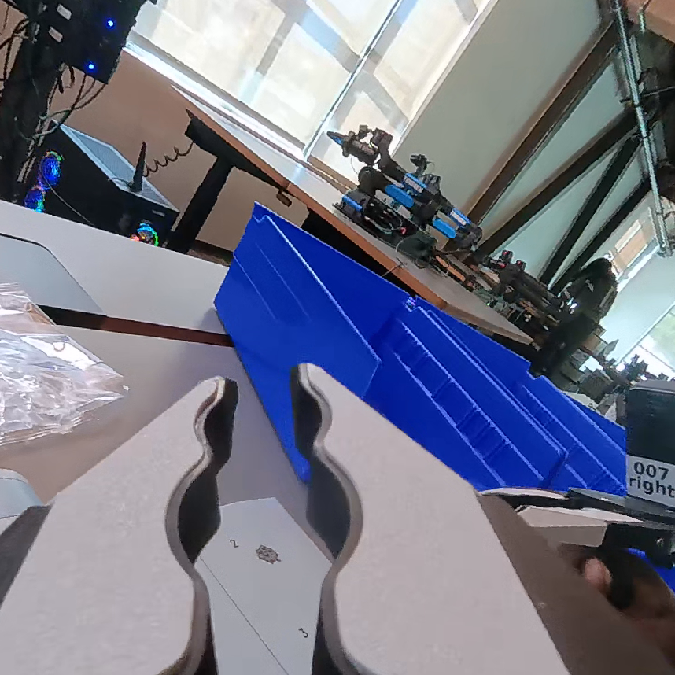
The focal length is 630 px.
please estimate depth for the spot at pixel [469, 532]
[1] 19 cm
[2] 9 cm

2

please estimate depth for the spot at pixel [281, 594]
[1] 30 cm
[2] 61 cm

1

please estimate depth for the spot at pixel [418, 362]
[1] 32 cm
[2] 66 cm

2

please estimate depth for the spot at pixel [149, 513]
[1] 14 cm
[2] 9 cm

2

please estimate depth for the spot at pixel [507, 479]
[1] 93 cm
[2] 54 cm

2

